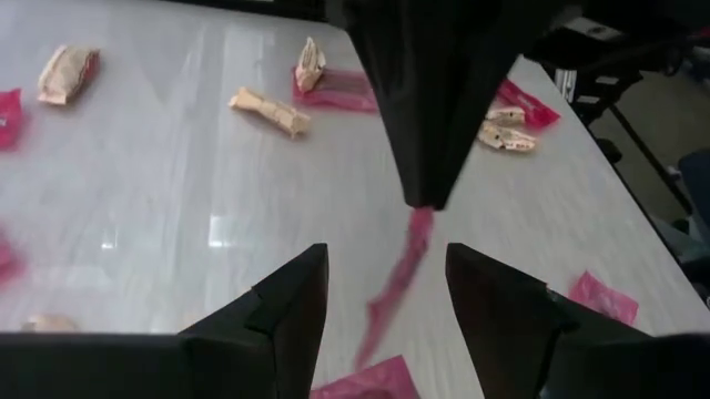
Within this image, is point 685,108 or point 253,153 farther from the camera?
point 685,108

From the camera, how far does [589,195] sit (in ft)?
1.28

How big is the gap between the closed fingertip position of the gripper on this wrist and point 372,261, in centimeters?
17.9

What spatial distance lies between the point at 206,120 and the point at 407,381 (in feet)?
0.90

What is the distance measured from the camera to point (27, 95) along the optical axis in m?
0.30

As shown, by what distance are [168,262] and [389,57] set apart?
0.697ft

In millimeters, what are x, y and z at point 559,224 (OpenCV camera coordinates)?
(201, 21, 356)

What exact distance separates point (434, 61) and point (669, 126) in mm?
2330

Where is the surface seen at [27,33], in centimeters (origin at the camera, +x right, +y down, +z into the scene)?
(-31.0, -15.9, 33.5)

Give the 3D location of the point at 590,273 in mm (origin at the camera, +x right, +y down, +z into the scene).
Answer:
(215, 65, 330)

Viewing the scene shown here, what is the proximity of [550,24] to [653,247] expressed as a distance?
0.36 meters

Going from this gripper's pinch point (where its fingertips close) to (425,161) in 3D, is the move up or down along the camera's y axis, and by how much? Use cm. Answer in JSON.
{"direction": "up", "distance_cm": 3.2}

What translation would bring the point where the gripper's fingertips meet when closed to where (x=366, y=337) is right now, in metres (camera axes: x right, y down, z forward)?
(-0.004, 0.075, 0.142)

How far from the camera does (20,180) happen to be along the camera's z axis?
256 millimetres

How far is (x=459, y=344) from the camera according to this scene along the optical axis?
0.26 m

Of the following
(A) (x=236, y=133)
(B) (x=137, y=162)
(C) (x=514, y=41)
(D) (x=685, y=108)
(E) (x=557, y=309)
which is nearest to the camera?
(E) (x=557, y=309)

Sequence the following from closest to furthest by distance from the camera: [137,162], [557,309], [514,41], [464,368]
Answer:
1. [557,309]
2. [514,41]
3. [464,368]
4. [137,162]

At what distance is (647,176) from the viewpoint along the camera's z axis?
1.53 metres

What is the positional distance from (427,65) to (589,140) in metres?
0.44

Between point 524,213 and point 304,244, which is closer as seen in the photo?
point 304,244

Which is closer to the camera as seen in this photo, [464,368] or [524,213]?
[464,368]

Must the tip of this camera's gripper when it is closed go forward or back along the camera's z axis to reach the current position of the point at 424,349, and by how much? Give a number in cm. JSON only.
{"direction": "forward", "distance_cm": 14.6}

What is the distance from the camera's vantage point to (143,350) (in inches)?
1.39

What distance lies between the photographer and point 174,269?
0.810 feet

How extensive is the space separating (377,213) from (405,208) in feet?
0.09

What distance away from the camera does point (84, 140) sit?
287 mm

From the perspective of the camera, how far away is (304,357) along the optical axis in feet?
0.25
